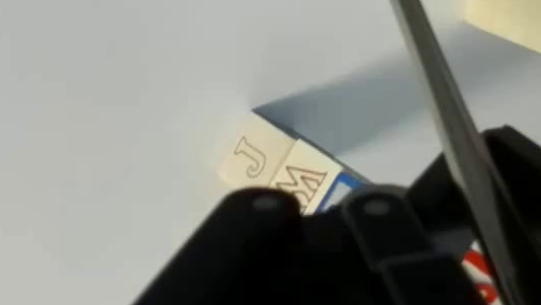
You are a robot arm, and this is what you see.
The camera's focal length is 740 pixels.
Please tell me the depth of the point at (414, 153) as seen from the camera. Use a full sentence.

From the viewpoint of this photo, the point at (414, 153) is 39.6 centimetres away.

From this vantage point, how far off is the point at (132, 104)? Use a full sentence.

The point at (132, 104) has a depth from the camera of 28.3 centimetres.

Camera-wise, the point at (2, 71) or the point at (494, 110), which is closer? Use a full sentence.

Comparing how far the point at (2, 71) and the point at (494, 110) are from the camera, the nearer is the point at (2, 71).

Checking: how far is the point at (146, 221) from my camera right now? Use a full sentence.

In this image, the depth of the point at (146, 221) is roughly 31.2 centimetres.

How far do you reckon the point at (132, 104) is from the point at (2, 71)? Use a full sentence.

Between the point at (132, 104) and the point at (2, 71), the distance is 5.0 centimetres.

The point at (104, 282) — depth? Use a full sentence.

Along the camera's viewing axis, the point at (104, 282) is 31.4 centimetres out.

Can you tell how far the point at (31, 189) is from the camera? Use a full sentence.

The point at (31, 189) sits 27.5 centimetres from the camera.

